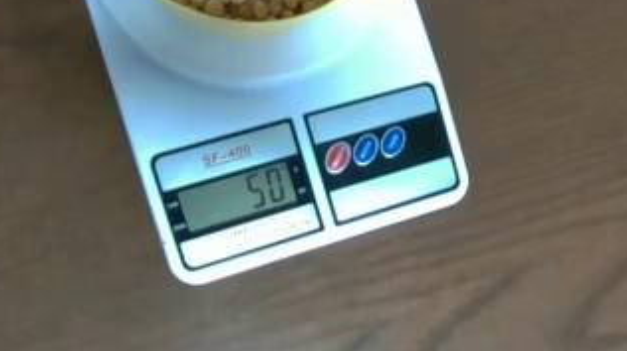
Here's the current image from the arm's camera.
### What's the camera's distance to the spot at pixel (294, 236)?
About 307 mm

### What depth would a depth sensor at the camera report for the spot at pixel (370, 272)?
About 324 mm

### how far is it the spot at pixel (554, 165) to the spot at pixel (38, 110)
About 266 mm

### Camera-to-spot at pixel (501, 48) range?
About 358 mm

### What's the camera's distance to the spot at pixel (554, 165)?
About 349 mm

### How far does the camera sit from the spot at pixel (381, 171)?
About 317 mm

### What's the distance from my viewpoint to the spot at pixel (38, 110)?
About 318 mm

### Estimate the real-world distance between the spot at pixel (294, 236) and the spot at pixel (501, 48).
About 159 mm

